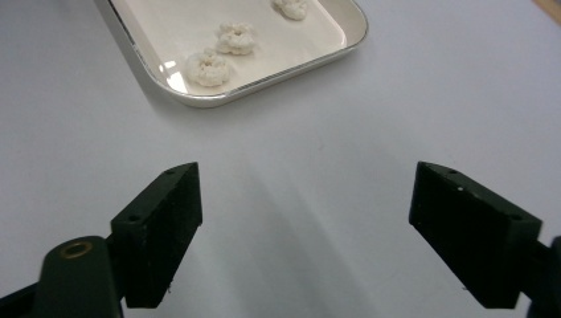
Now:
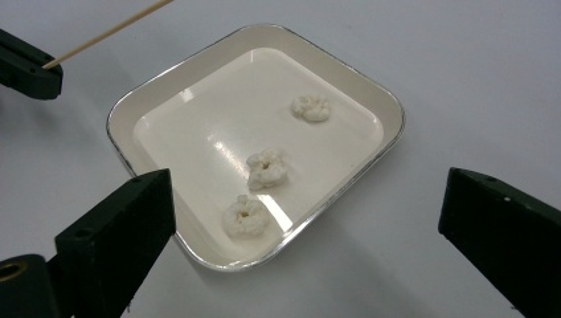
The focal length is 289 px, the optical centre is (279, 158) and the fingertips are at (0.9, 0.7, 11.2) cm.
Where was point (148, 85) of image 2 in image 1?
out of view
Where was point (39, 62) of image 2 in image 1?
out of view
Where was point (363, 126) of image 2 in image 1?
[330, 36]
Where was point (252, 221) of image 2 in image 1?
[213, 70]
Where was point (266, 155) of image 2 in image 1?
[239, 25]
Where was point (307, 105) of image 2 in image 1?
[288, 0]
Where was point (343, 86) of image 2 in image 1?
out of view
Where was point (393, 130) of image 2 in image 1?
[354, 41]
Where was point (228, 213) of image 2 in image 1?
[193, 57]
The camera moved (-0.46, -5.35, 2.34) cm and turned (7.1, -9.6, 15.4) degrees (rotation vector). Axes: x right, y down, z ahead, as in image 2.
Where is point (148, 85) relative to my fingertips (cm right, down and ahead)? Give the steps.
Match in image 1: out of view, so can't triangulate
Estimated depth ~ 20.2 cm
Right of the camera = (x - centre x) * depth / focal length = (148 - 279) * 20.2 / 289 = -9.2 cm
Down from the camera = (y - centre y) * depth / focal length = (85 - 158) * 20.2 / 289 = -5.1 cm
Offset = (right, down, depth) - fingertips = (-9.2, -5.1, 20.2) - (0.9, 0.7, 11.2) = (-10.1, -5.8, 9.0) cm
Is that point where the fingertips would close? no
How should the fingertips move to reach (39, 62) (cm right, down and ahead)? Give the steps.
Match in image 1: out of view, so can't triangulate
Estimated depth ~ 16.7 cm
Right of the camera ~ -14.1 cm
Down from the camera ~ -5.6 cm
Offset = (right, down, depth) - fingertips = (-14.1, -5.6, 16.7) - (0.9, 0.7, 11.2) = (-15.0, -6.3, 5.5) cm
Is that point where the fingertips would close? no
